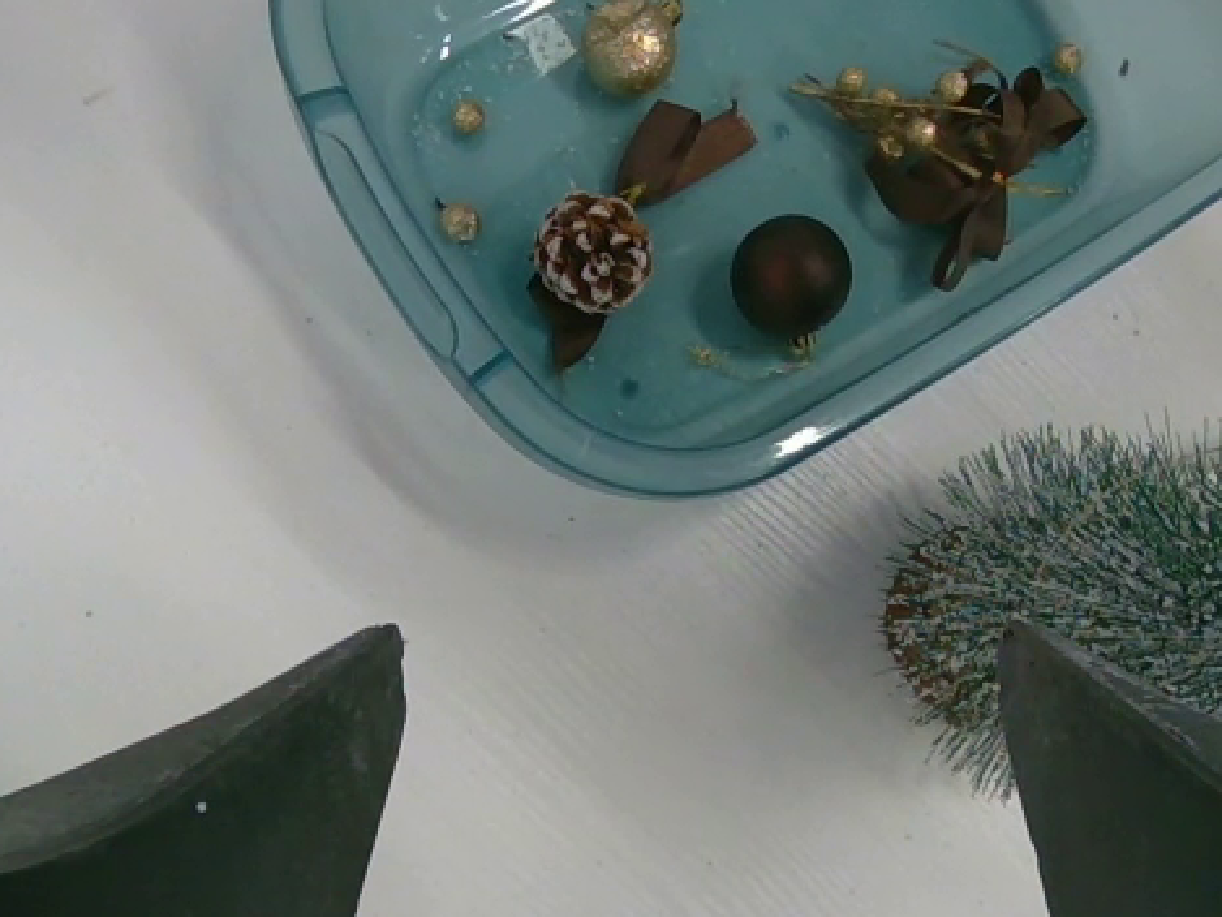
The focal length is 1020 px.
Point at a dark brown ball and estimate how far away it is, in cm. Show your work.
Location: (790, 274)
Opposite edges: (749, 319), (835, 232)
Size in pixels = √((835 − 749)² + (319 − 232)²) = 122 px
True size ≈ 4.6 cm
Distance = focal length × true size / size in pixels = 1020 × 4.6 / 122 = 38.5 cm
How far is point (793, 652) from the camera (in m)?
0.409
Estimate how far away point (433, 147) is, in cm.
40.4
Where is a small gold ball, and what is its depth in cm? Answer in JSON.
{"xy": [459, 222], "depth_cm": 39.3}
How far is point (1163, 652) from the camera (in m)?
0.285
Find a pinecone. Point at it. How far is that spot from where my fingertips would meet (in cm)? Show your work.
Where the fingertips would meet: at (697, 646), depth ≈ 14.9 cm
Pinecone: at (592, 261), depth ≈ 37.4 cm
Forward = object depth − fingertip depth = 37.4 − 14.9 = 22.5 cm
Right of the fingertips ≈ -4.1 cm
Down from the fingertips ≈ -11.4 cm
Total distance = √(forward² + right² + down²) = √(22.5² + (-4.1)² + (-11.4)²) = 25.6 cm
